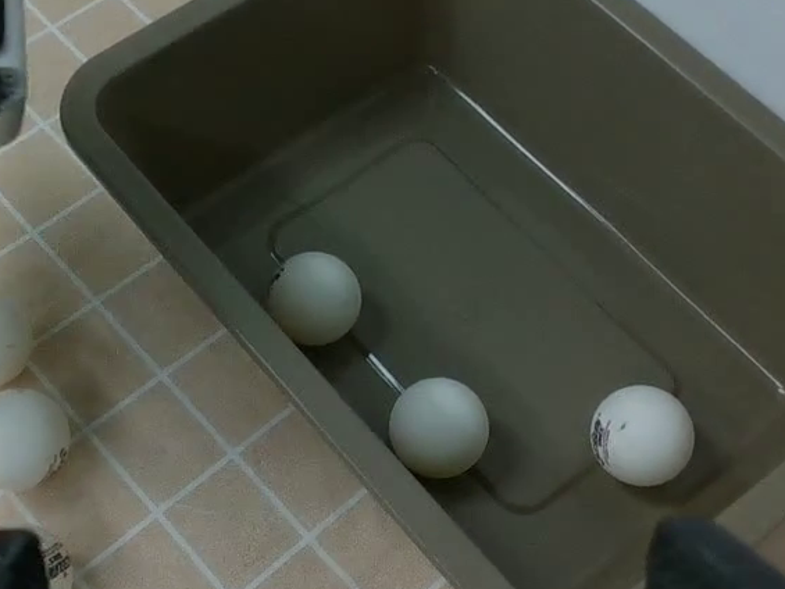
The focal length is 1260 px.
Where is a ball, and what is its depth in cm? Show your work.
Location: (439, 427)
Edges: (439, 378), (439, 478)
Span in the image = 478 - 378 = 100 px
Actual span ~ 4.0 cm
Depth = focal length * actual span / span in the image = 1260 * 4.0 / 100 = 50.4 cm
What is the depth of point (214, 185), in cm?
58.4
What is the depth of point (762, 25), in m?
0.490
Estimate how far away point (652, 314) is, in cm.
55.8
